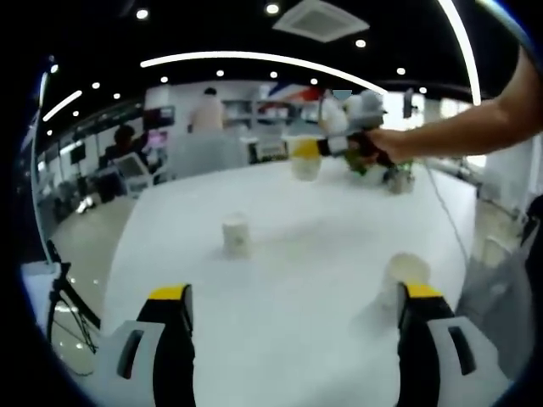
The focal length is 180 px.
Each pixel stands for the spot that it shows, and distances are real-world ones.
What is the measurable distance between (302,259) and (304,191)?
1.334 ft

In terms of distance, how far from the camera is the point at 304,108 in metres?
5.269

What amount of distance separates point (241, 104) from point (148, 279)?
534.2 cm

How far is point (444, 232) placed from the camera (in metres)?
0.447

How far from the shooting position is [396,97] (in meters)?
4.369

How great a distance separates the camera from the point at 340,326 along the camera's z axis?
23.3cm

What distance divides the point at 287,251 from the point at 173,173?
92.1cm

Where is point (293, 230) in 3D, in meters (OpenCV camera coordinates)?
(0.011, 0.058, 0.485)

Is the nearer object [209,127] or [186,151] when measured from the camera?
[186,151]

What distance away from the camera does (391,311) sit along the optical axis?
242mm

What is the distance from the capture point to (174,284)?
28.8 centimetres

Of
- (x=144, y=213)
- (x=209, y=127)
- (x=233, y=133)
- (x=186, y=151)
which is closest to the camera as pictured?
(x=144, y=213)

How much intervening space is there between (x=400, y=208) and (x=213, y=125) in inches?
88.73

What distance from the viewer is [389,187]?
2.535 ft

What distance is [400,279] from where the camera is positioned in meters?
0.190

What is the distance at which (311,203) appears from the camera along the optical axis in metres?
0.641

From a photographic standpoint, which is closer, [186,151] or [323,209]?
[323,209]

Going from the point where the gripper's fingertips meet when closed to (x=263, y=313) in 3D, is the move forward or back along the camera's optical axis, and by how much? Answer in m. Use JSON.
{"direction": "forward", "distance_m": 0.133}

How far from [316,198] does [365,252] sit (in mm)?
319

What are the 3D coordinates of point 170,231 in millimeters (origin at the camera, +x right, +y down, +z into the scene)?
(-360, 67, 455)

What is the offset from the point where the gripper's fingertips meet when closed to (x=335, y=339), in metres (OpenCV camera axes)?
(0.070, 0.144, 0.087)

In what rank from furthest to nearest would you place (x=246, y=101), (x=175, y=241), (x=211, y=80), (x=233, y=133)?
(x=246, y=101)
(x=211, y=80)
(x=233, y=133)
(x=175, y=241)

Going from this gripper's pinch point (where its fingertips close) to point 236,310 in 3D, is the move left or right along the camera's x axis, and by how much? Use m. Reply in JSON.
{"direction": "left", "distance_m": 0.087}

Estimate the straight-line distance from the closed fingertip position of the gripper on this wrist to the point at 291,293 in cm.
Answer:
20.0

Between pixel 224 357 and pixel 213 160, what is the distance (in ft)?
3.472

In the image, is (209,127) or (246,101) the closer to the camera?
(209,127)

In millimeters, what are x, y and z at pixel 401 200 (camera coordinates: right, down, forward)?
(489, -36, 684)
